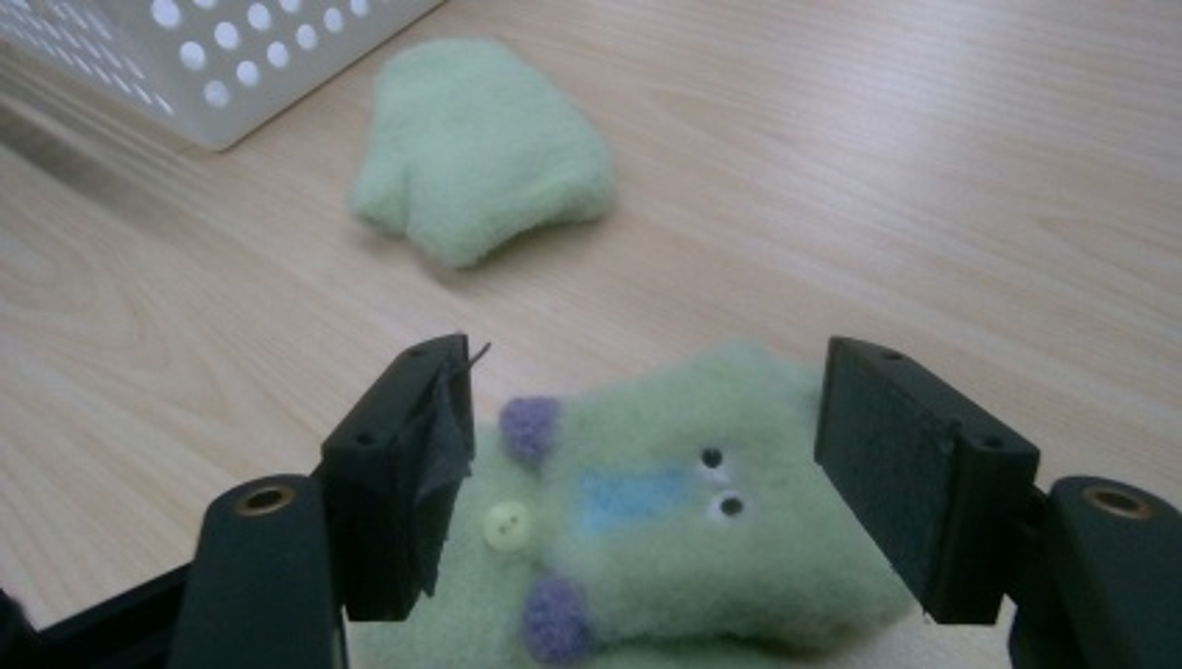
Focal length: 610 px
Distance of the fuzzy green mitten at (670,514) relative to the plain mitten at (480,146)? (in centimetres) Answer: About 13.9 cm, straight-line.
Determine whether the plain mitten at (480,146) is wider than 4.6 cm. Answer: yes
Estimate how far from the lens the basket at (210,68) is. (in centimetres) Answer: Looks like 22.6 cm.
